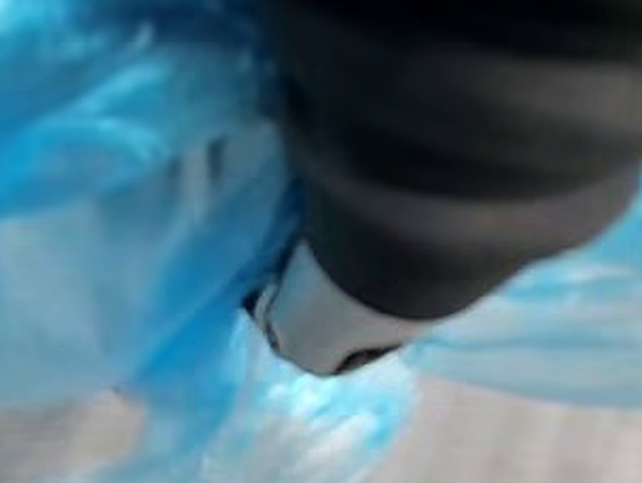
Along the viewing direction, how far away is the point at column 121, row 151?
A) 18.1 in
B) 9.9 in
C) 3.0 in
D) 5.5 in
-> C
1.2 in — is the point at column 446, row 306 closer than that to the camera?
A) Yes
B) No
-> B
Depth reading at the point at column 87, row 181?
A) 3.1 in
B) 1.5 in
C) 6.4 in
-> A
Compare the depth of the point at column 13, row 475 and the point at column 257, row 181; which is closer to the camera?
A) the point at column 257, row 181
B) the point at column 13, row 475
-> A
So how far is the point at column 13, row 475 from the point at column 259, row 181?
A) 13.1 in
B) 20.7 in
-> B
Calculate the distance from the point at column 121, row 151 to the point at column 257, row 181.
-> 0.7 in.
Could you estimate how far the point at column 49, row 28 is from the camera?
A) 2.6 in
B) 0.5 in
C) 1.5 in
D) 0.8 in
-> A
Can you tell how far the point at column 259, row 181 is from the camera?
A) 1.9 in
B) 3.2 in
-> B
